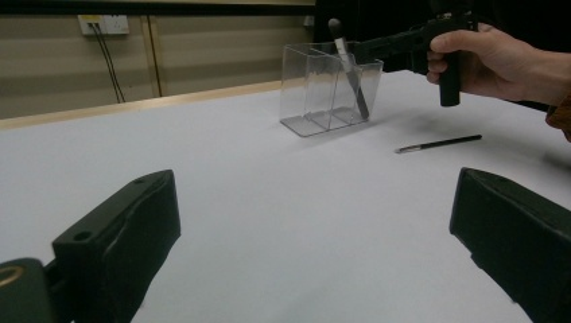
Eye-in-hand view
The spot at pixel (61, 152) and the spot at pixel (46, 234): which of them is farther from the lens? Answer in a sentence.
Comparing the spot at pixel (46, 234) and the spot at pixel (61, 152), the more distant object is the spot at pixel (61, 152).
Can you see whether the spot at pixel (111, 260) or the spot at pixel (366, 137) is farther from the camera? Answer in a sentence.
Of the spot at pixel (111, 260) and the spot at pixel (366, 137), the more remote from the camera is the spot at pixel (366, 137).
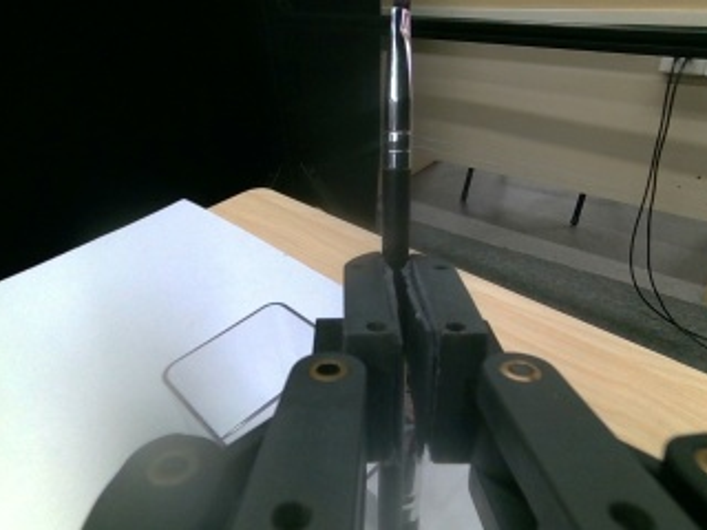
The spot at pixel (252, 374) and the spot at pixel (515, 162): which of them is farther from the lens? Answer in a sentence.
Comparing the spot at pixel (515, 162) and the spot at pixel (252, 374), the more distant object is the spot at pixel (515, 162).
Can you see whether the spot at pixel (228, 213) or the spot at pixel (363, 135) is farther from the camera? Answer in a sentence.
Of the spot at pixel (228, 213) and the spot at pixel (363, 135), the more remote from the camera is the spot at pixel (363, 135).
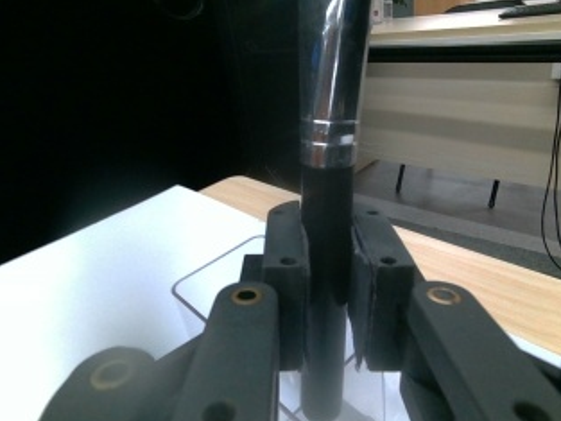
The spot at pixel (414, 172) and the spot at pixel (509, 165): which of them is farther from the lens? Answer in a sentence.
Comparing the spot at pixel (509, 165) and the spot at pixel (414, 172), the more distant object is the spot at pixel (414, 172).
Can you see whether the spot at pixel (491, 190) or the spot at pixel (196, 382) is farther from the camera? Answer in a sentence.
Of the spot at pixel (491, 190) and the spot at pixel (196, 382), the more remote from the camera is the spot at pixel (491, 190).
